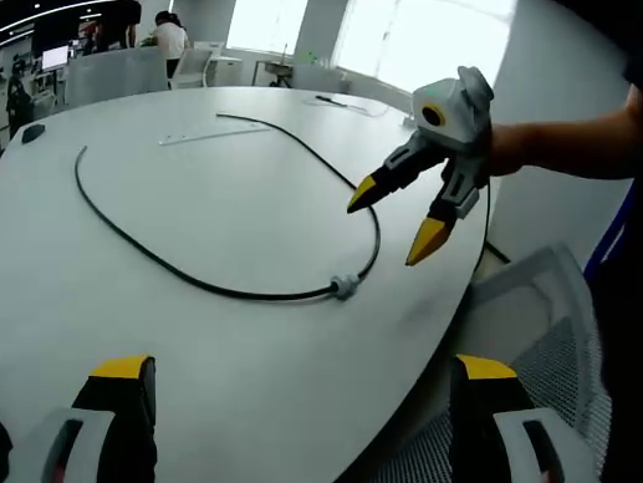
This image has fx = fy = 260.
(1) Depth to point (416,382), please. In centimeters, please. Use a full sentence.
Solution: The camera sees point (416,382) at a depth of 22.8 centimeters.
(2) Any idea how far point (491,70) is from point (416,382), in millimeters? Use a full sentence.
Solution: The distance of point (491,70) from point (416,382) is about 2654 millimeters.
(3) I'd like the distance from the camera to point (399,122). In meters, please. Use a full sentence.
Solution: The camera sees point (399,122) at a depth of 1.372 meters.
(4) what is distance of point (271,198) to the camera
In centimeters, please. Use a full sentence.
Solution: From where the picture was taken, point (271,198) is about 39.3 centimeters away.
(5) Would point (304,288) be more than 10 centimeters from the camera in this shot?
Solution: yes
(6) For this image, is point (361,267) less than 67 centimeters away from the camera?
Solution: yes
